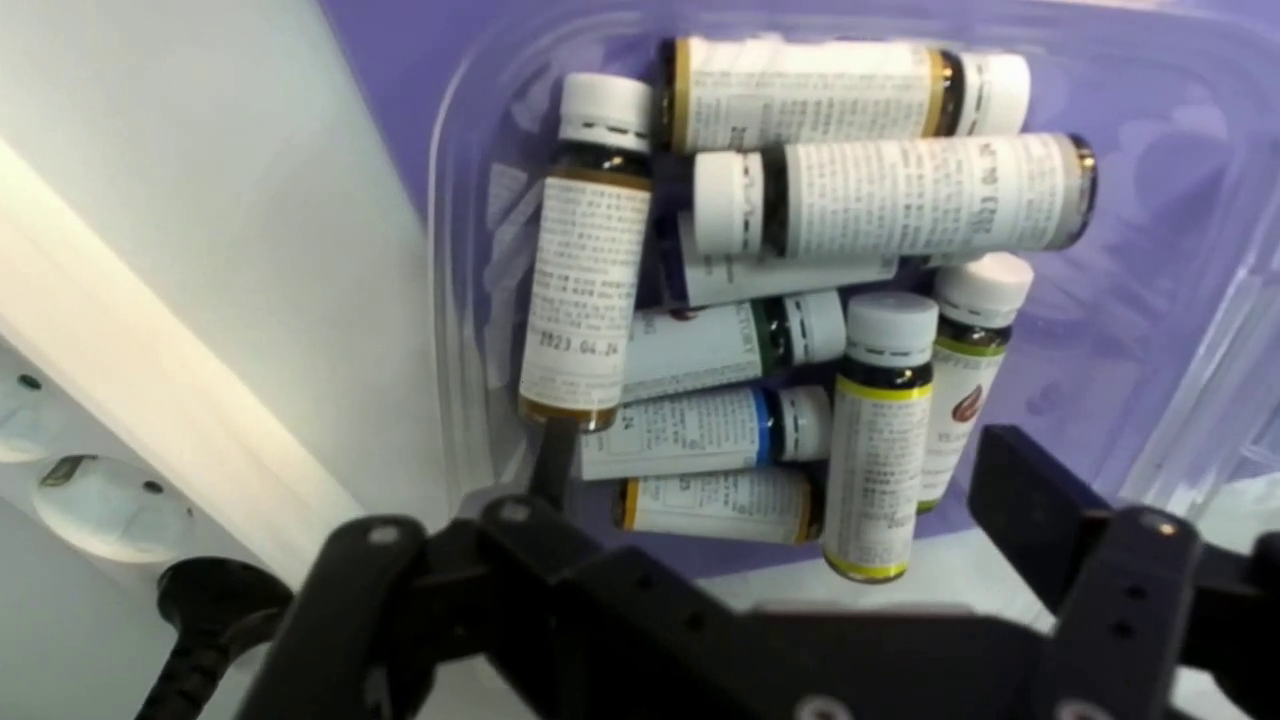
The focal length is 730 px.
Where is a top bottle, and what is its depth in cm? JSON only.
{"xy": [762, 91], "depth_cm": 14.7}
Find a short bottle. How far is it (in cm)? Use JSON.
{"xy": [935, 196], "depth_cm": 14.1}
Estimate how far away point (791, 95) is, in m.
0.147
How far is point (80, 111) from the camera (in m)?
0.173
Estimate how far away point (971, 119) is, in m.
0.150
